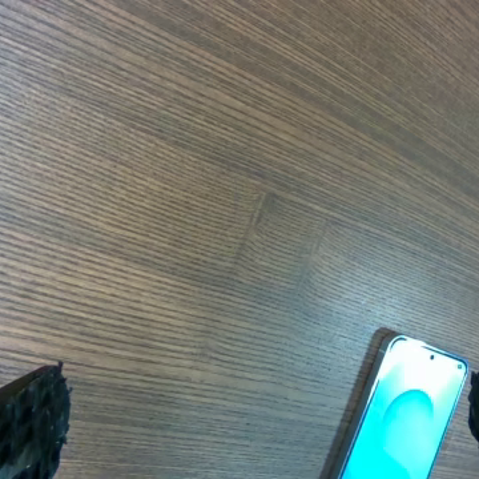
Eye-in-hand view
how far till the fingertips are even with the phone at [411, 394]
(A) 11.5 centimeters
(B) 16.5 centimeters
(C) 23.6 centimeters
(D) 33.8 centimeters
A
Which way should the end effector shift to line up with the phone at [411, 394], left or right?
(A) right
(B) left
A
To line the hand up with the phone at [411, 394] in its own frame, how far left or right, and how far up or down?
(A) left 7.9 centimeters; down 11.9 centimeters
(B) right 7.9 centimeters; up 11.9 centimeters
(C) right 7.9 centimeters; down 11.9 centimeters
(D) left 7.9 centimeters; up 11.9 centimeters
C
